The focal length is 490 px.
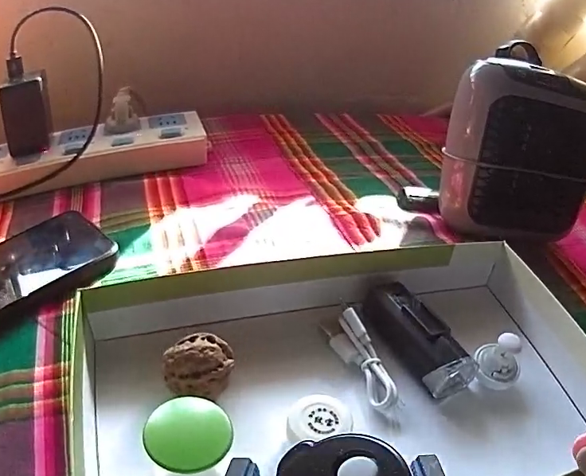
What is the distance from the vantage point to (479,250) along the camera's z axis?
10.83 inches

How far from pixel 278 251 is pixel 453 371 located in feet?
0.45

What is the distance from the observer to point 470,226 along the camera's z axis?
334 millimetres

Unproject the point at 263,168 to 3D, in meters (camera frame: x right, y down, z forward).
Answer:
(-0.025, -0.060, 0.416)

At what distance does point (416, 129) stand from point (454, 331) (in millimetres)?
343

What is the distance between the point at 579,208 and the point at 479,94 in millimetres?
119

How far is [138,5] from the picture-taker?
1.526 ft

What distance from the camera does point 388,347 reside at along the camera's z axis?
244 millimetres

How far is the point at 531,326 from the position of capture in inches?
10.01

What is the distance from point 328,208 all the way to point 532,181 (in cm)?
14.8

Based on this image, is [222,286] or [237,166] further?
[237,166]

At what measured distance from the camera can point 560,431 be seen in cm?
20.4

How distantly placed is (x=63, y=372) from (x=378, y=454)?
178 mm

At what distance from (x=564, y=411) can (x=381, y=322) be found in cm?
10.9

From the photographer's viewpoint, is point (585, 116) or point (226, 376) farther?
point (585, 116)

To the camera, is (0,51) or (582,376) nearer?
(582,376)

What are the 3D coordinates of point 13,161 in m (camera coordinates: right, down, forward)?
(-0.234, -0.075, 0.366)

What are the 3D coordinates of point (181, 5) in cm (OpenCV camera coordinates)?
(-12.0, -25.3, 47.7)

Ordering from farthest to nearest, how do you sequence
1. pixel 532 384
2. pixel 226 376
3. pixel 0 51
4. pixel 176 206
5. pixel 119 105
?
pixel 0 51 > pixel 119 105 > pixel 176 206 > pixel 532 384 > pixel 226 376

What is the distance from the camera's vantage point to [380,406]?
8.16 inches

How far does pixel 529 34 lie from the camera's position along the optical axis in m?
0.51

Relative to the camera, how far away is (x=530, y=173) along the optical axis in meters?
0.31

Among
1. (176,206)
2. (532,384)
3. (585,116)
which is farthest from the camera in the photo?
(176,206)
